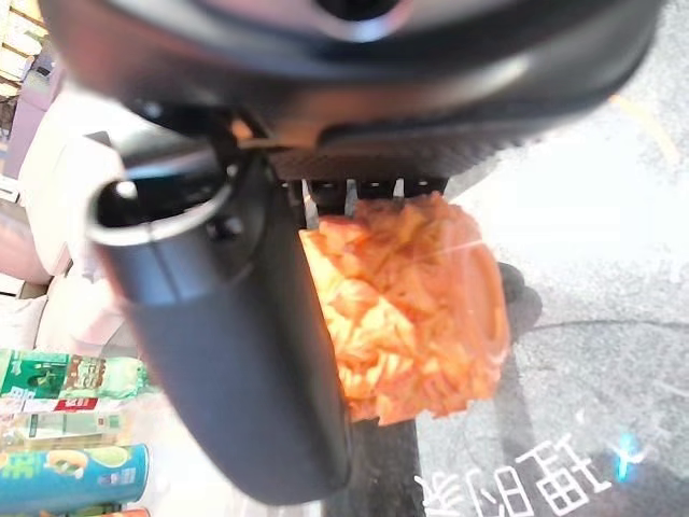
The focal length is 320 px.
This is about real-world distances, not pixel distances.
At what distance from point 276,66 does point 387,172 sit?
5.6 centimetres

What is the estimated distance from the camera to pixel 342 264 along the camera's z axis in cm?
11.3

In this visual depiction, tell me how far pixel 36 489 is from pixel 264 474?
1.196ft

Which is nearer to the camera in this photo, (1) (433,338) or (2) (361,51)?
(2) (361,51)

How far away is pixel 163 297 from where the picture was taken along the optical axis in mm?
50

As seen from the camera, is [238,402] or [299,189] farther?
[299,189]

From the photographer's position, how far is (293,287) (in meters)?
0.065

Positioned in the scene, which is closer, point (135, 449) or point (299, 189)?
point (299, 189)

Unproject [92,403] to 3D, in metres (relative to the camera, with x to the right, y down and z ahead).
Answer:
(-0.315, 0.175, 0.408)

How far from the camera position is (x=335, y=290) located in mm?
111

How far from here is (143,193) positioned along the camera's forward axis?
0.173 feet

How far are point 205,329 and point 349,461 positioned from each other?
0.066m

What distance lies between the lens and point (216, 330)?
0.055m

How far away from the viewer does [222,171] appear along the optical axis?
0.053m

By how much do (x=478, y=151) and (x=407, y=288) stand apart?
0.154 feet

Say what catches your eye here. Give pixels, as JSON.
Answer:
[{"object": "orange rind", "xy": [403, 308]}]

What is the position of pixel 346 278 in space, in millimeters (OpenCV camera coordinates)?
(2, 4, 111)

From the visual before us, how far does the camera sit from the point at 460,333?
3.99 inches
